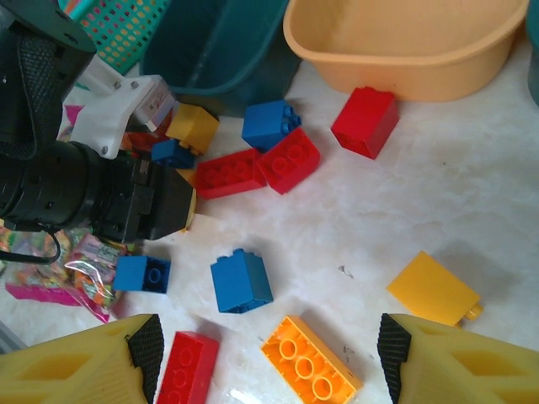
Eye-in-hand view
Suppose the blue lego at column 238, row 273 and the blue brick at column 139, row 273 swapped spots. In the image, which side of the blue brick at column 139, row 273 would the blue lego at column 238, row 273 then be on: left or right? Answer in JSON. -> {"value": "left"}
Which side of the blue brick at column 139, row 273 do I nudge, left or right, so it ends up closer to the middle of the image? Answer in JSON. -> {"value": "left"}
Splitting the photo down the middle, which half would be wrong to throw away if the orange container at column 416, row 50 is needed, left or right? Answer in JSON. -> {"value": "right"}
